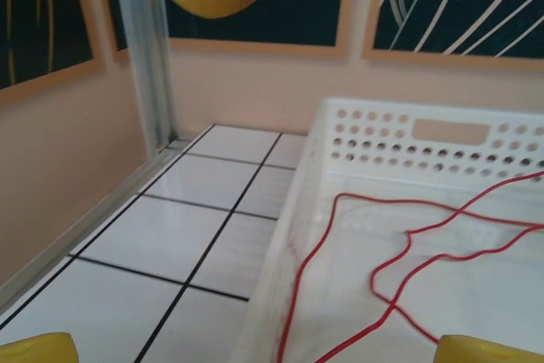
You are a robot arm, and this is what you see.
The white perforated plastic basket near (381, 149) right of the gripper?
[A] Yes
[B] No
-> [A] Yes
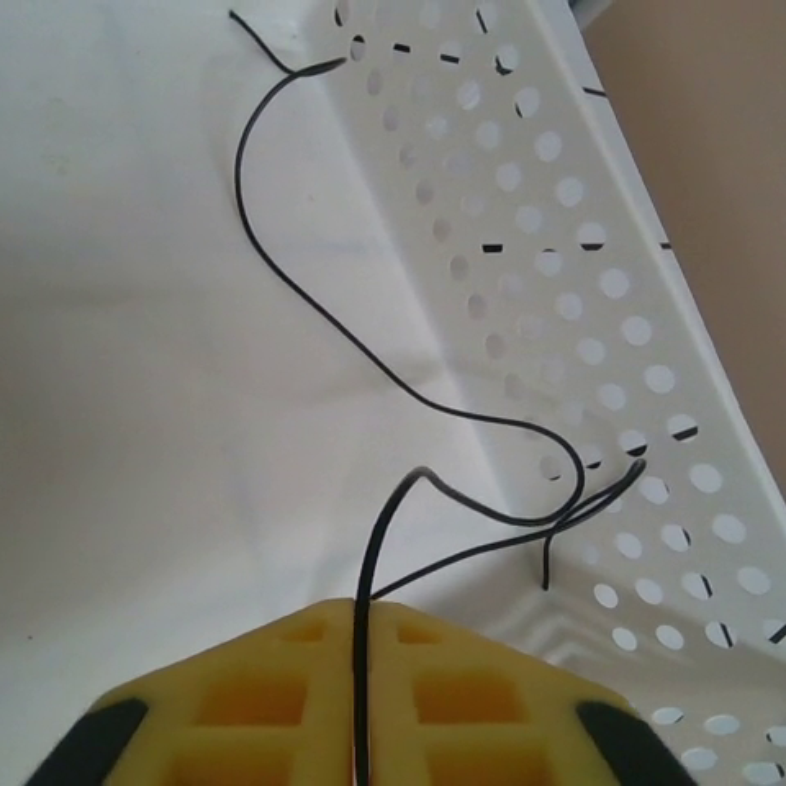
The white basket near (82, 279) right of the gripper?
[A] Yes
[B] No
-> [B] No
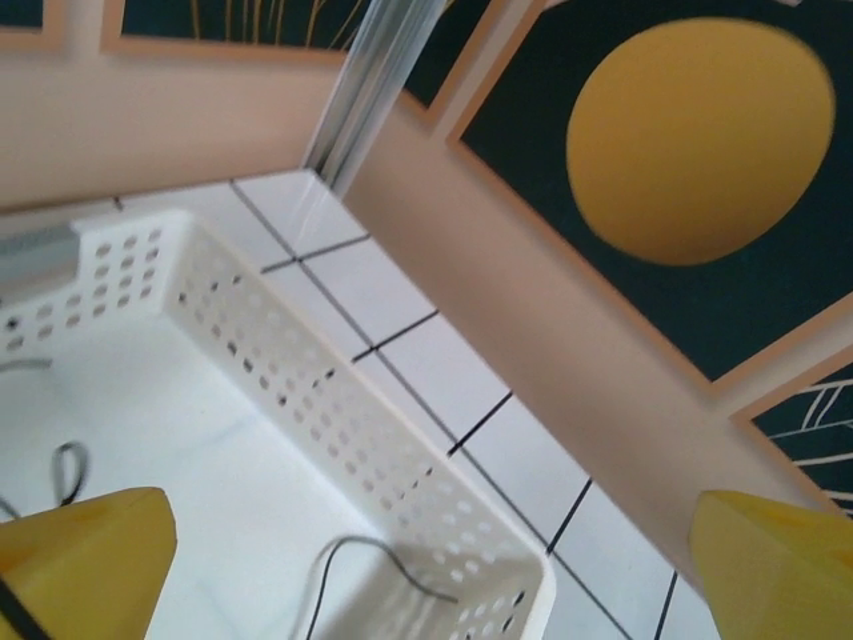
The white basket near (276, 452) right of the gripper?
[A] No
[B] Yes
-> [A] No
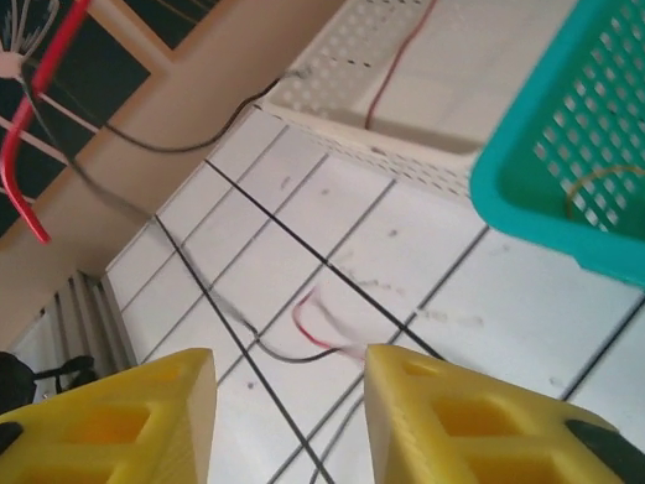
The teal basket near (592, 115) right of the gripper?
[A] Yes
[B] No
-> [A] Yes
